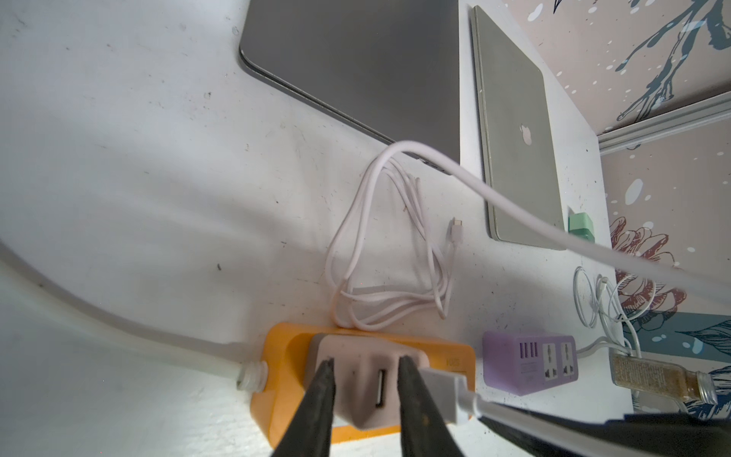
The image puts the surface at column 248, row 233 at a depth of 148 millimetres.
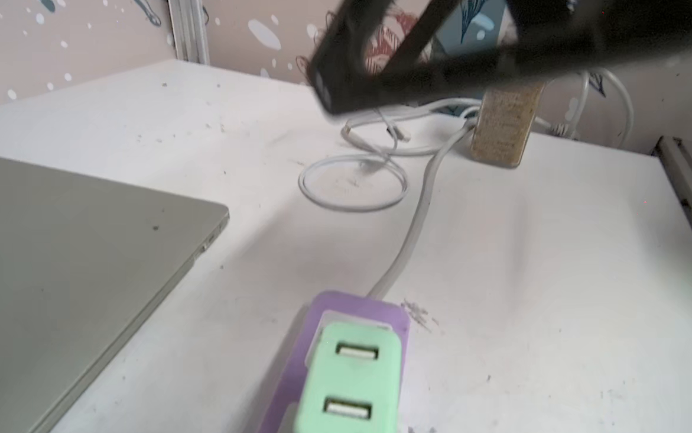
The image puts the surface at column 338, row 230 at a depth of 298 millimetres.
